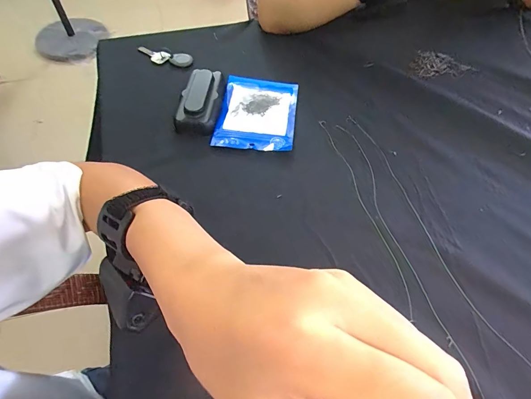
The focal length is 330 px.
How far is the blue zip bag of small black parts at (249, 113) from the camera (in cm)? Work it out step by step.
Opposite edges: (219, 115), (295, 123)
Actual size ~ 10.1 cm
Size in the image = sqrt((295 - 219)**2 + (123 - 115)**2) = 76 px
Distance = focal length * actual size / size in the image = 330 * 10.1 / 76 = 43.9 cm
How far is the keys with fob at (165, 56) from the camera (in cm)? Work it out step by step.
Opposite edges: (138, 50), (193, 59)
Actual size ~ 8.8 cm
Size in the image = sqrt((193 - 138)**2 + (59 - 50)**2) = 56 px
Distance = focal length * actual size / size in the image = 330 * 8.8 / 56 = 51.9 cm
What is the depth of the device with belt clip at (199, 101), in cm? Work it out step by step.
Opposite edges: (210, 70), (191, 132)
Actual size ~ 8.6 cm
Size in the image = sqrt((210 - 191)**2 + (132 - 70)**2) = 65 px
Distance = focal length * actual size / size in the image = 330 * 8.6 / 65 = 43.7 cm
